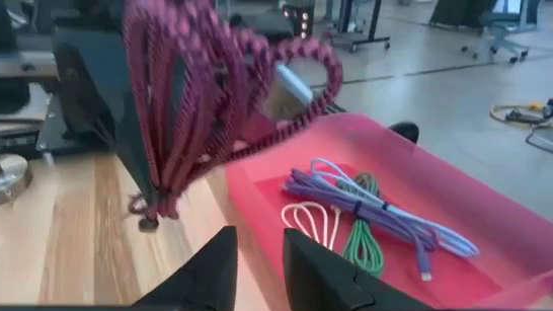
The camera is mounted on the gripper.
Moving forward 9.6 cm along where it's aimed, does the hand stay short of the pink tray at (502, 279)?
Yep
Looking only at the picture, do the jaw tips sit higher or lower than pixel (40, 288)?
Higher
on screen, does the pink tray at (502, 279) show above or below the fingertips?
Below
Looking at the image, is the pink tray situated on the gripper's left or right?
Right
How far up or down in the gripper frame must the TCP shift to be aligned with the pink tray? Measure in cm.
Down 11 cm
